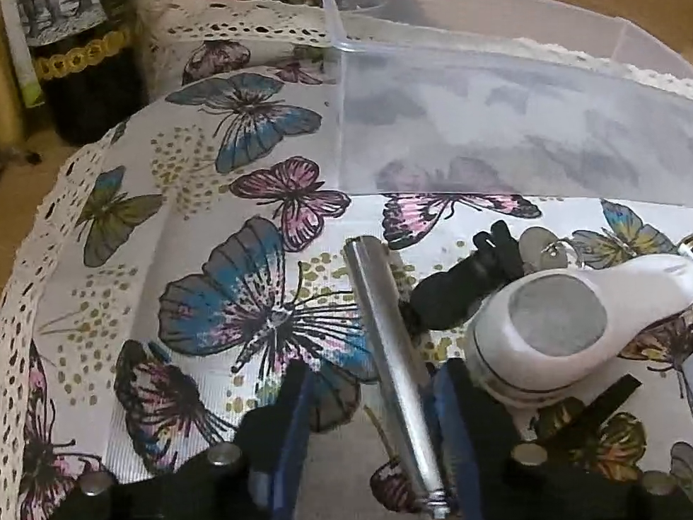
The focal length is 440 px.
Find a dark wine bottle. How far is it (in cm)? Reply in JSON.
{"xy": [95, 20], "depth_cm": 17.3}
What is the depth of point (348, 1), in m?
0.263
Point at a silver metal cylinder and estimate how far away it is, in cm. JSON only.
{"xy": [402, 372], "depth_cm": 13.2}
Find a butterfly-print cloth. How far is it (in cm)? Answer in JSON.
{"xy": [174, 311], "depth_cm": 14.3}
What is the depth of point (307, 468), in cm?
11.6
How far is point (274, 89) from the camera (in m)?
0.249
